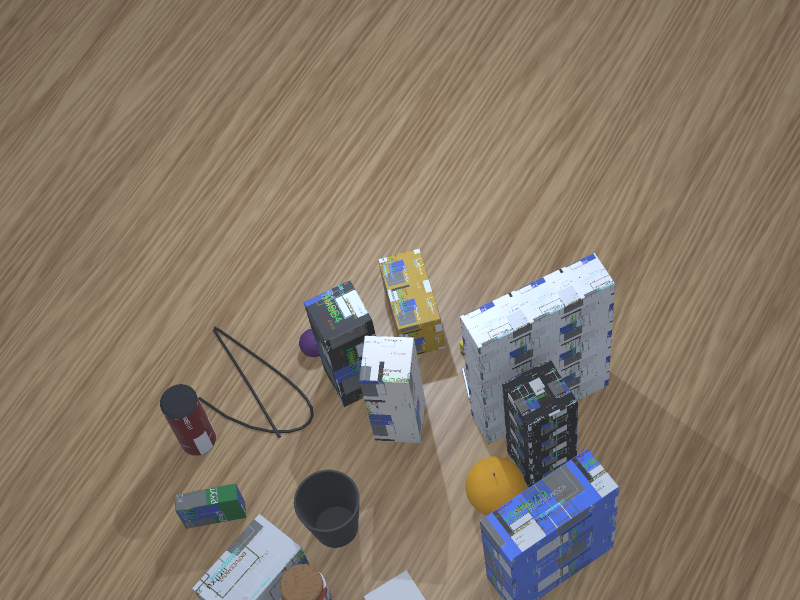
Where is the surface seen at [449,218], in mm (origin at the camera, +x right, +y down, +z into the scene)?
(78, -128, 2257)

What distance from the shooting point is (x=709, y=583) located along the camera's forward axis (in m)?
1.926

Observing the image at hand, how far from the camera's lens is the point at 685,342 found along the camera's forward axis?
210.9 centimetres

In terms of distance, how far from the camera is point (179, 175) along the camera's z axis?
7.707ft

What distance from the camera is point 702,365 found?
2088 millimetres

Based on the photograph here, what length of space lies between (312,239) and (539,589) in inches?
26.71

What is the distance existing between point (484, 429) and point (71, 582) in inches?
24.31

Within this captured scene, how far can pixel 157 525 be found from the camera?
2.044 metres

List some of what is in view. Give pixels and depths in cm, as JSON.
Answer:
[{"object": "box", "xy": [551, 529], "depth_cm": 176.0}]

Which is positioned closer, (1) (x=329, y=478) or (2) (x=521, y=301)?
(2) (x=521, y=301)

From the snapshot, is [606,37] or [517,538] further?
[606,37]

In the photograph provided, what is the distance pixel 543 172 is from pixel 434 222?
0.194 metres

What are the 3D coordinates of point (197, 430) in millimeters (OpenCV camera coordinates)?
(-286, 184, 2027)

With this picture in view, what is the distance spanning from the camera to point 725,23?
7.871 feet

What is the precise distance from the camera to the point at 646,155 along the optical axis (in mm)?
2281

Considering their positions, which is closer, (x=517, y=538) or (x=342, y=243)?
(x=517, y=538)

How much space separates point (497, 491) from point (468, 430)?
0.491 feet

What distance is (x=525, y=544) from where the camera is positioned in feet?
5.753
